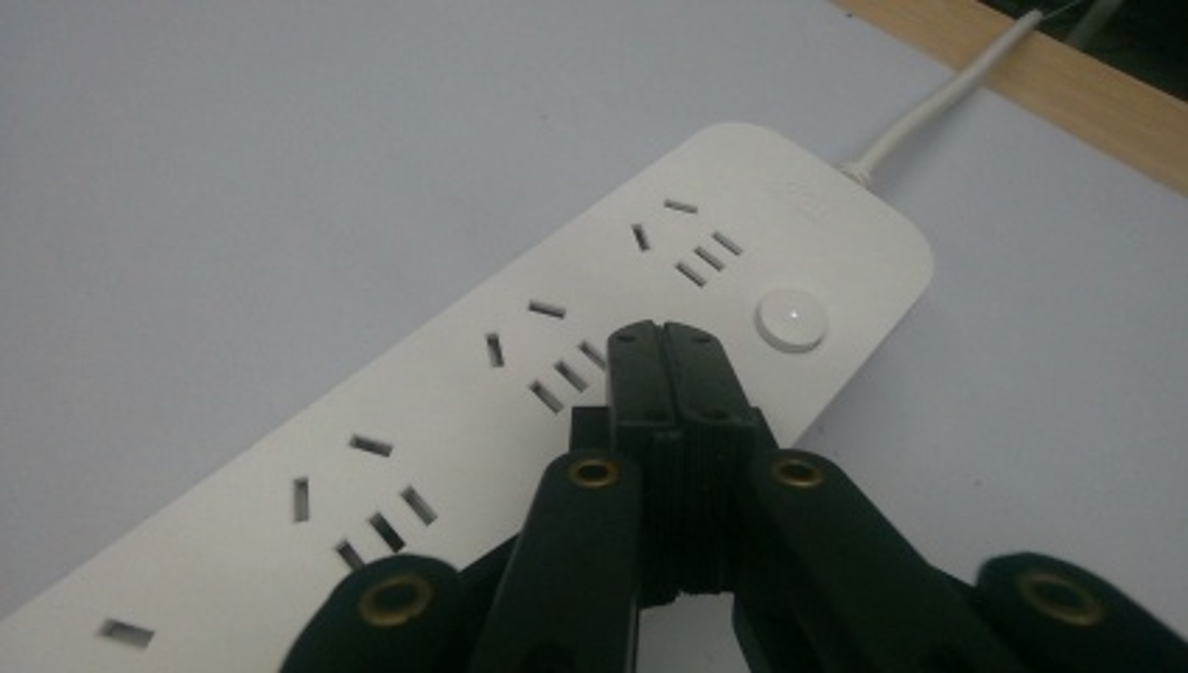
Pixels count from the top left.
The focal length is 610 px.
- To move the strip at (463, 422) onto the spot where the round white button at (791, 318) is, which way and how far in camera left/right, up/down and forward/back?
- 6.4cm right; 1.9cm up; 1.6cm forward
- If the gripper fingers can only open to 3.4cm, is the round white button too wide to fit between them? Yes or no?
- no
